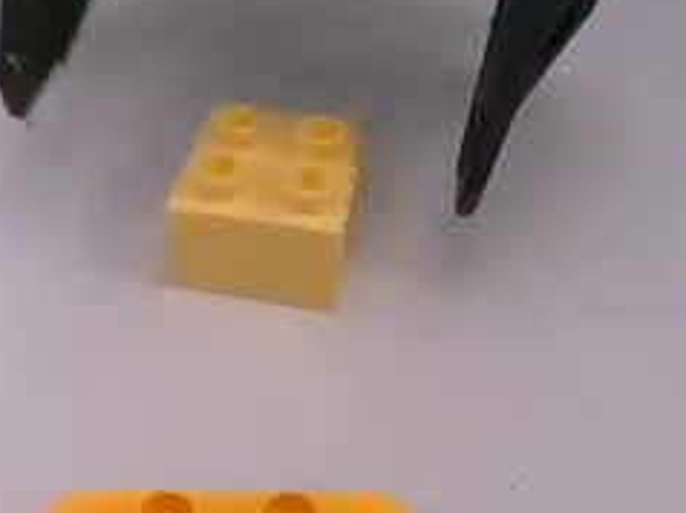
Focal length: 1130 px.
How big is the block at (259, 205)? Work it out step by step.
Physical size ≈ 3.8 cm
Endpoints: (245, 299), (275, 111)
Size in the image = √((275 - 245)² + (299 - 111)²) = 190 px
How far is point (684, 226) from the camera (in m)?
0.238
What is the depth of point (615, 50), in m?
0.288
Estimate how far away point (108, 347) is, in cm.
20.5
